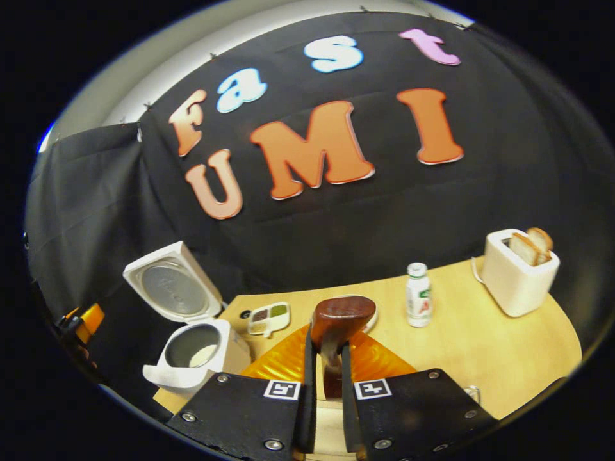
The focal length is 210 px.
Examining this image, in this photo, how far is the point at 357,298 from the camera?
9.4cm

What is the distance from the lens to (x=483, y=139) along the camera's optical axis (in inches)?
16.33

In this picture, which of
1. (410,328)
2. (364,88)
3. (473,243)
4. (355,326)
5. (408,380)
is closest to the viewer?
(408,380)

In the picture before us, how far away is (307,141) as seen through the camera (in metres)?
0.59

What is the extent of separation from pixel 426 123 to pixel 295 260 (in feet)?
2.38

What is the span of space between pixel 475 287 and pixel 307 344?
1.877 feet

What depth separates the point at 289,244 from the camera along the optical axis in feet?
2.50

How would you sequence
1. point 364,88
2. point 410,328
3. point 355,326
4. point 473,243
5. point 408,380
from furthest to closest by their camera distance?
point 473,243
point 364,88
point 410,328
point 355,326
point 408,380

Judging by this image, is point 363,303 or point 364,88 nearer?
point 363,303

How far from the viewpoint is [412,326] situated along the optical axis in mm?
410

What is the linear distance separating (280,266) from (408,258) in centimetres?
49.7

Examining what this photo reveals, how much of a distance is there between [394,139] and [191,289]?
2.387ft

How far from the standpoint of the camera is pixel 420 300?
36.3 cm

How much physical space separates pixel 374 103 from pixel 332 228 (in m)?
0.49

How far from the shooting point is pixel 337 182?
2.048 feet

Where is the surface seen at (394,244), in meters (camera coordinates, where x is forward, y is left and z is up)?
(0.659, -0.300, -0.056)

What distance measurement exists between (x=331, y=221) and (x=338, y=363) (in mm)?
596

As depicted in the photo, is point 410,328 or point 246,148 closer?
point 410,328

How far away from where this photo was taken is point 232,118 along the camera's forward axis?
0.58 m

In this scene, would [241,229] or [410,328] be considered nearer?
[410,328]

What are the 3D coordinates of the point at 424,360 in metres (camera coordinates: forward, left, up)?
(0.295, -0.240, -0.315)

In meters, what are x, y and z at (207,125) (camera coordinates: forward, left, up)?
(0.597, 0.380, 0.440)

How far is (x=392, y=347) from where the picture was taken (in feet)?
1.23
